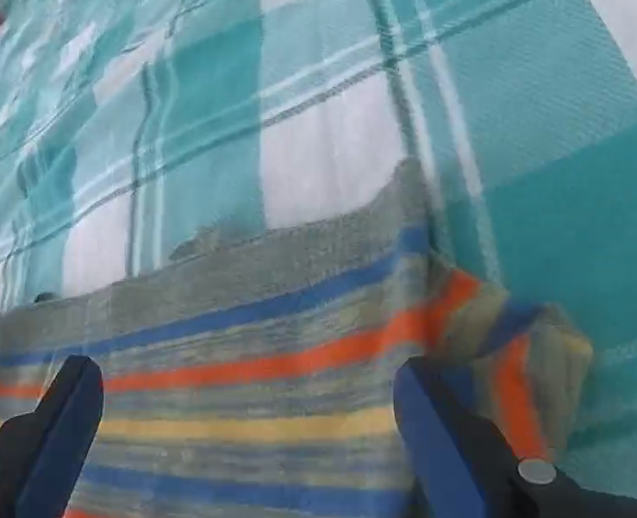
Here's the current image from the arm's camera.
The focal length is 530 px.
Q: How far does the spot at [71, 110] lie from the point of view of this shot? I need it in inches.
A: 16.9 in
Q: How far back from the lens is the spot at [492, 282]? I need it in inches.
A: 7.1 in
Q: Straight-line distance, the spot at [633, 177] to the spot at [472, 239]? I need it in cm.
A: 6.4 cm
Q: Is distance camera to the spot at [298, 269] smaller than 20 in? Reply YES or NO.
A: YES
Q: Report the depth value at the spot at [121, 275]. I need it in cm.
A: 30.0 cm
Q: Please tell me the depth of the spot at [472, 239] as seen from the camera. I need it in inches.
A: 7.5 in
